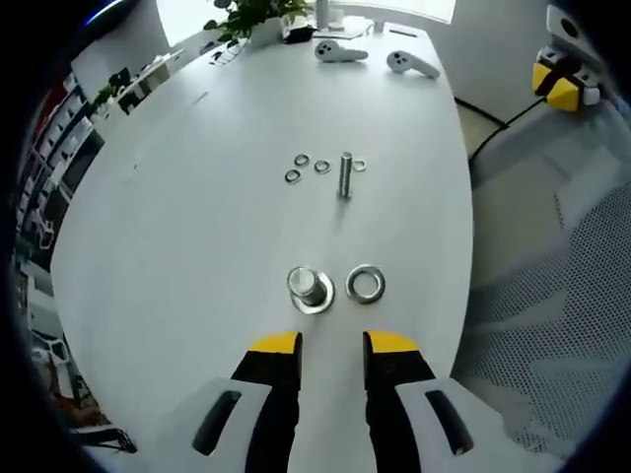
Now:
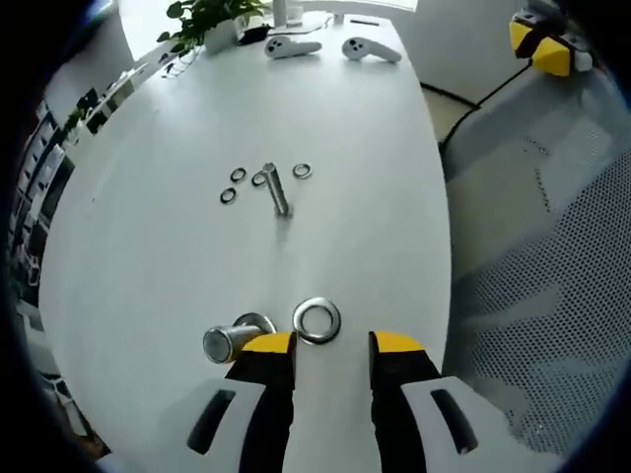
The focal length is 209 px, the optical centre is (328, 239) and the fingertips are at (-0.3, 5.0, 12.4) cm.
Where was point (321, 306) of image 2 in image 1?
[370, 272]
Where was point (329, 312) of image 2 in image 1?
[377, 278]
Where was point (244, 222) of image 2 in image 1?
[305, 201]
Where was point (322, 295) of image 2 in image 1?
[373, 264]
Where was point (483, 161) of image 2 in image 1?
[505, 174]
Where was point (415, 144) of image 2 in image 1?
[448, 157]
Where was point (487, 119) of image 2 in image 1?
[513, 139]
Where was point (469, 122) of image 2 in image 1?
[497, 140]
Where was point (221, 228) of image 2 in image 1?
[283, 204]
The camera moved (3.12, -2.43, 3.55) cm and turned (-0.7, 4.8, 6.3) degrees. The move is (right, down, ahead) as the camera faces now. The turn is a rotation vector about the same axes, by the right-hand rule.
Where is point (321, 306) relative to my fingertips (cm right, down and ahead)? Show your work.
Match in image 1: (370, 272)
Lens distortion: small
Corrected for the turn = (370, 272) rotated by (0.7, -4.8, -6.3) degrees = (355, 265)
Shift in y = 265 - 306 = -41 px
Pixels from centre = 265 - 239 = 26 px
Depth = (focal length * move down - pixels from centre * move ahead) / shift = (209 * (-2.43) - 26 * 3.55) / (-41) = (-507.87 - 92.3) / (-41) = -600.17 / (-41) = 14.6 cm
Right of the camera ≈ -0.5 cm
Down from the camera ≈ 4.9 cm
Offset = (right, down, depth) - fingertips = (-0.5, 4.9, 14.6) - (-0.3, 5.0, 12.4) = (-0.2, -0.1, 2.2) cm
Would closing now pinch that exact spot? no
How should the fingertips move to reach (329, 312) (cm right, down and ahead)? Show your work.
Match in image 1: (377, 278)
Lens distortion: small
Corrected for the turn = (377, 278) rotated by (0.7, -4.8, -6.3) degrees = (363, 270)
Shift in y = 270 - 312 = -42 px
Pixels from centre = 270 - 239 = 31 px
Depth = (focal length * move down - pixels from centre * move ahead) / shift = (209 * (-2.43) - 31 * 3.55) / (-42) = (-507.87 - 110.05) / (-42) = -617.92 / (-42) = 14.7 cm
Right of the camera ≈ 0.1 cm
Down from the camera ≈ 5.4 cm
Offset = (right, down, depth) - fingertips = (0.1, 5.4, 14.7) - (-0.3, 5.0, 12.4) = (0.4, 0.4, 2.3) cm
Would closing now pinch that exact spot? no
